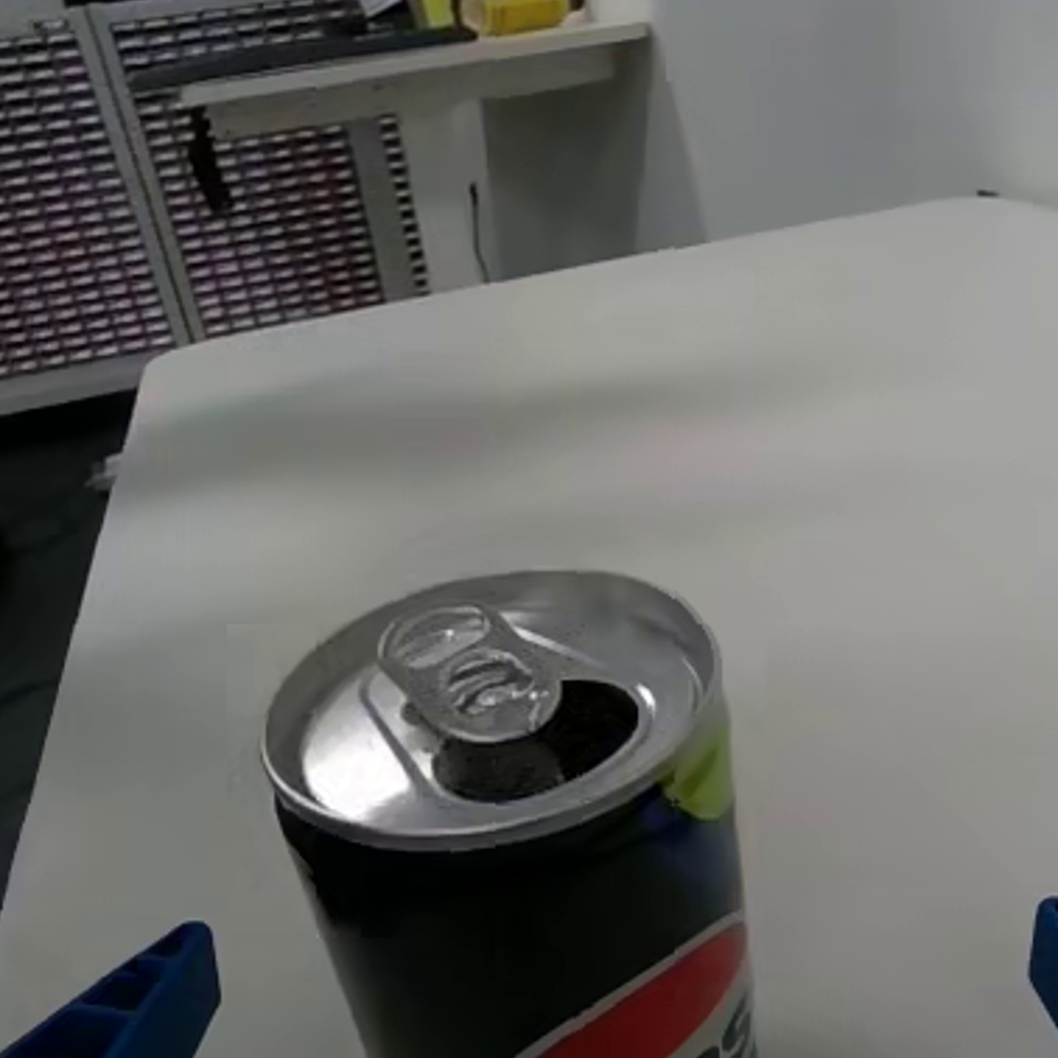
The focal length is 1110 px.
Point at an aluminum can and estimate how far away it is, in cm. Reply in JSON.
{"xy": [535, 989], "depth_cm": 11.3}
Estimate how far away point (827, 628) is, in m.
0.321
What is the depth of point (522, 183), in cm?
239.8
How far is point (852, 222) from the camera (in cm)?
77.3
